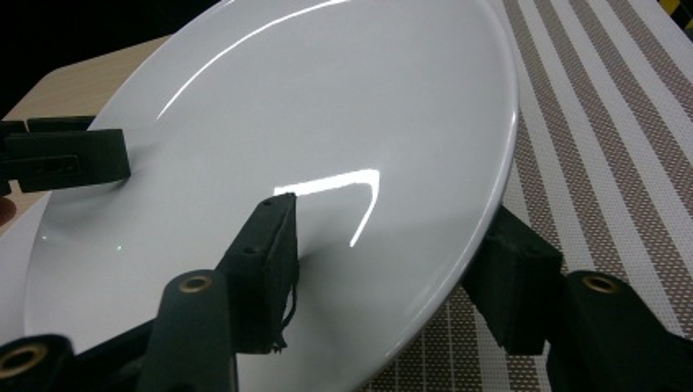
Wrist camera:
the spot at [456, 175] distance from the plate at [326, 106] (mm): 64
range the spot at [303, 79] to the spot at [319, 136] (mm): 40
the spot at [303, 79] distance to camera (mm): 149
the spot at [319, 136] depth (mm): 122
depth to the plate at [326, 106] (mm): 129
